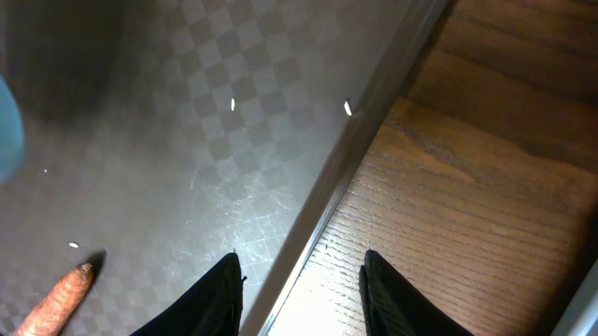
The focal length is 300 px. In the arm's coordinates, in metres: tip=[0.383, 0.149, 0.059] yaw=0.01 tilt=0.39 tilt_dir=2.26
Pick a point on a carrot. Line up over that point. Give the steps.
Carrot: at (47, 318)
Where the gripper would land: (329, 216)
Error right in the image ≈ -0.193 m
Error up in the image ≈ -0.085 m
Image right, in the arm's axes = (cos(yaw), sin(yaw)) = (cos(0.01), sin(0.01)) = (1.000, 0.010)
Image up, in the arm's axes = (-sin(yaw), cos(yaw)) = (-0.010, 1.000)
Move = error right × image right + error up × image up = -0.193 × (1.000, 0.010) + (-0.085) × (-0.010, 1.000) = (-0.192, -0.087) m
Target = tip + move = (0.383, 0.149) + (-0.192, -0.087) = (0.191, 0.062) m
Distance to move = √((-0.192)² + (-0.087)²) = 0.211 m
Already lined up (within 0.02 m)? 0.211 ≥ 0.02, so no
